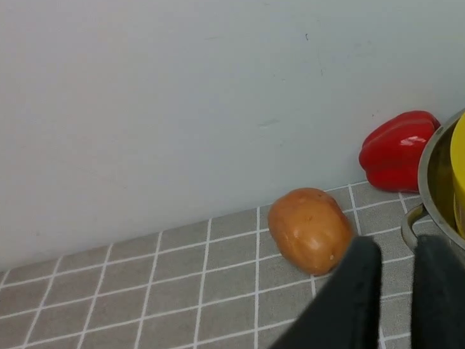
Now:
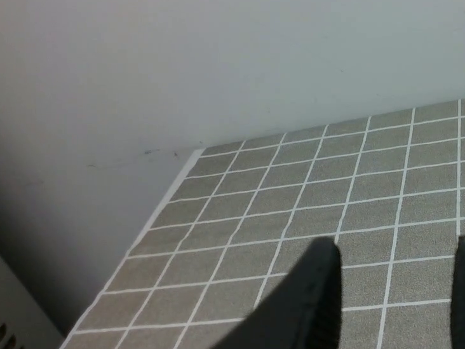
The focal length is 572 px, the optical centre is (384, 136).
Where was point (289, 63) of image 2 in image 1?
[58, 185]
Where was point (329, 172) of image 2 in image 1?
[113, 314]
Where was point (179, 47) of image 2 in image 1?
out of view
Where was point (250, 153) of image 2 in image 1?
[14, 290]
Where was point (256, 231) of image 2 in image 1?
out of view
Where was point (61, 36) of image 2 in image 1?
out of view
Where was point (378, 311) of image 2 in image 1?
out of view
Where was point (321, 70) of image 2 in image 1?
[98, 189]
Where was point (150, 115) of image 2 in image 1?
out of view
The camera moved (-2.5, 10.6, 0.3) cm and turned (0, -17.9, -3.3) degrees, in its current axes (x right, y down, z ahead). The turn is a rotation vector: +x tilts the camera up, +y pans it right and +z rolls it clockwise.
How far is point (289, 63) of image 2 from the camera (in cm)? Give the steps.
Same point in image 1: (58, 185)
Lens distortion: small
Corrected for the turn = (58, 185) rotated by (0, 17.9, 3.3) degrees = (263, 168)
Disparity in y = 168 - 63 = 105 px
Pixels from centre = 168 - 136 = 32 px
Depth = (focal length × move down - pixels from centre × move ahead) / disparity = (572 × 10.6 - 32 × 0.3) / 105 = (6063.2 - 9.6) / 105 = 6053.6 / 105 = 57.7 cm
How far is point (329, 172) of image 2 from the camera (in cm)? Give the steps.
Same point in image 1: (113, 314)
Lens distortion: small
Corrected for the turn = (113, 314) rotated by (0, 17.9, 3.3) degrees = (301, 288)
Disparity in y = 288 - 172 = 116 px
Pixels from centre = 288 - 136 = 152 px
Depth = (focal length × move down - pixels from centre × move ahead) / disparity = (572 × 10.6 - 152 × 0.3) / 116 = (6063.2 - 45.6) / 116 = 6017.6 / 116 = 51.9 cm
